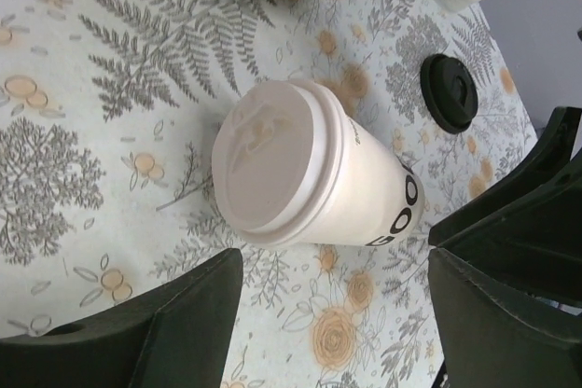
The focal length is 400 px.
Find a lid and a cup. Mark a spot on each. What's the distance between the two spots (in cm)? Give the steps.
Lid: pixel (446, 79), depth ≈ 40.8 cm
Cup: pixel (314, 187), depth ≈ 18.0 cm
Difference across the image ≈ 16.7 cm
Depth difference = 40.8 - 18.0 = 22.8 cm
Total distance = sqrt(difference across the image^2 + depth difference^2) = sqrt(16.7^2 + 22.8^2) = 28.3 cm
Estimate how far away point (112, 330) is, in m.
0.071
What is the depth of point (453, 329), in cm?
12.1
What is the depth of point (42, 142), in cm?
18.1
